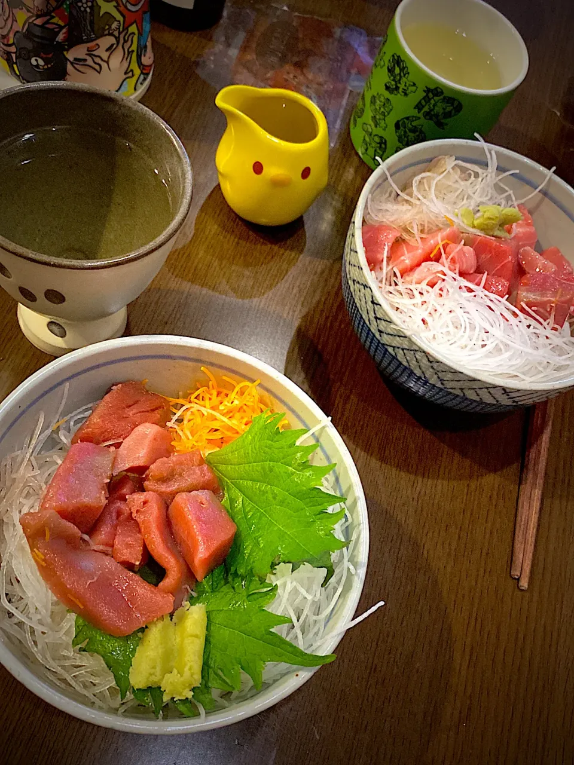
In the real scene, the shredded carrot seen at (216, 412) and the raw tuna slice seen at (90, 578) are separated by 8.5 cm, point to point.
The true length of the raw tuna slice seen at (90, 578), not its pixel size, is 5.8 cm.
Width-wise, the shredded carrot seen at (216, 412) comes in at 4.1 cm.
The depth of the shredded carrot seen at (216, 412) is 35.8 cm.
